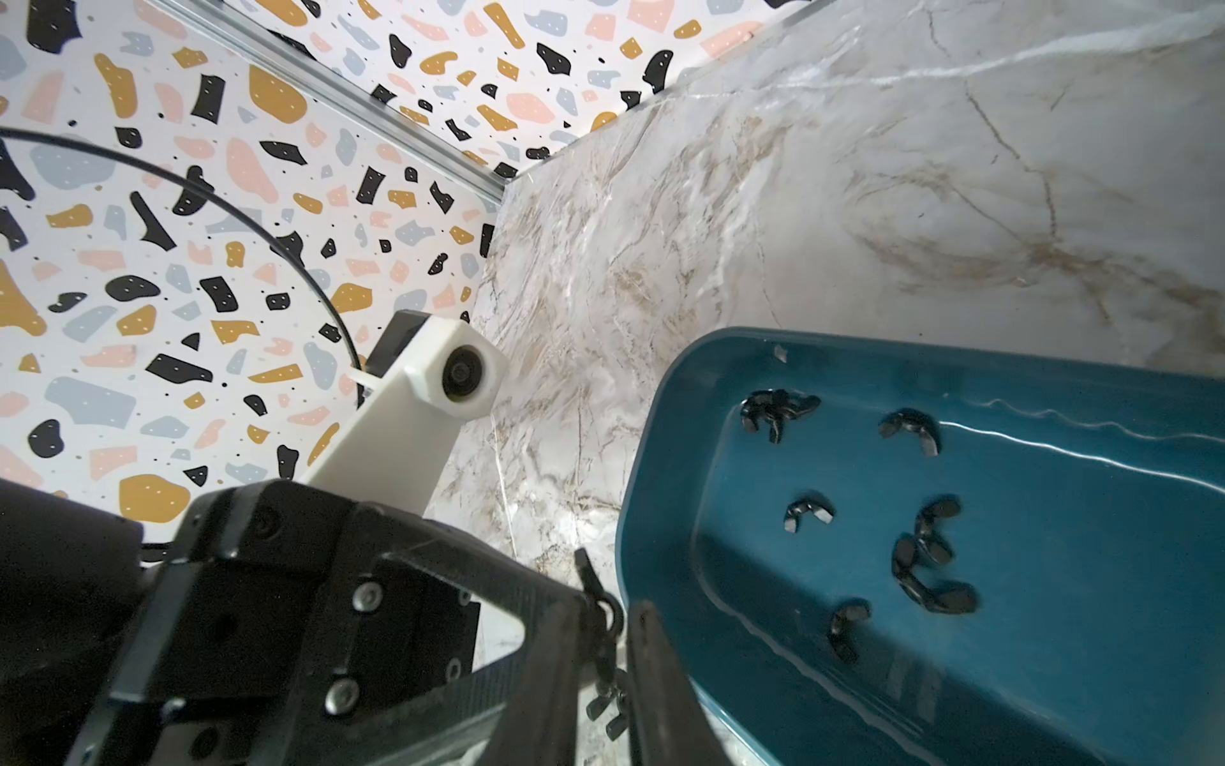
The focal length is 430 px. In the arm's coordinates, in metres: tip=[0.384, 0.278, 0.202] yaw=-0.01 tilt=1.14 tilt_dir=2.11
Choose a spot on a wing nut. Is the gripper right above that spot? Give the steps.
Wing nut: at (607, 662)
Where the gripper would land: (888, 610)
Error right in the picture ≈ -0.002 m
Error up in the picture ≈ -0.007 m
Picture right, in the arm's axes = (cos(yaw), sin(yaw)) = (cos(-0.01), sin(-0.01)) = (1.000, -0.010)
Picture up, in the arm's axes = (-sin(yaw), cos(yaw)) = (0.010, 1.000)
Move = error right · picture right + error up · picture up = -0.002 · (1.000, -0.010) + (-0.007) · (0.010, 1.000) = (-0.002, -0.007) m
New position = tip + move = (0.384, 0.278) + (-0.002, -0.007) = (0.382, 0.271) m
Length of the move = √((-0.002)² + (-0.007)²) = 0.007 m
Lined up (within 0.02 m)? 0.007 < 0.02, so yes
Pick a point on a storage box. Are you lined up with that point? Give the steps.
Storage box: at (637, 505)
Where the gripper would land: (888, 610)
Error right in the picture ≈ -0.105 m
Error up in the picture ≈ 0.051 m
Picture right, in the arm's axes = (cos(yaw), sin(yaw)) = (cos(-0.01), sin(-0.01)) = (1.000, -0.010)
Picture up, in the arm's axes = (-sin(yaw), cos(yaw)) = (0.010, 1.000)
Move = error right · picture right + error up · picture up = -0.105 · (1.000, -0.010) + 0.051 · (0.010, 1.000) = (-0.104, 0.052) m
New position = tip + move = (0.384, 0.278) + (-0.104, 0.052) = (0.280, 0.330) m
Length of the move = √((-0.104)² + 0.052²) = 0.116 m
Lined up (within 0.02 m)? 0.116 ≥ 0.02, so no
